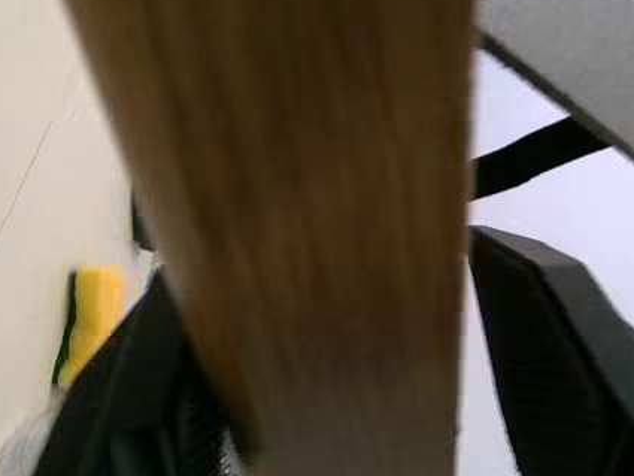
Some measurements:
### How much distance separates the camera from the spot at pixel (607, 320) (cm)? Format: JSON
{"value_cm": 6.9}

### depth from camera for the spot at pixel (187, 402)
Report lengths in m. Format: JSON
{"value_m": 0.065}

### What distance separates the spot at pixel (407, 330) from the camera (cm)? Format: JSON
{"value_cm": 6.4}

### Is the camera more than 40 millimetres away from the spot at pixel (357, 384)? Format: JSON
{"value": true}

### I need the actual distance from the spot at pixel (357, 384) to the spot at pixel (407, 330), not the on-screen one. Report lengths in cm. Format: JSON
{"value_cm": 0.9}

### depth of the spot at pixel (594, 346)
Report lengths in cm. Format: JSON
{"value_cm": 6.6}

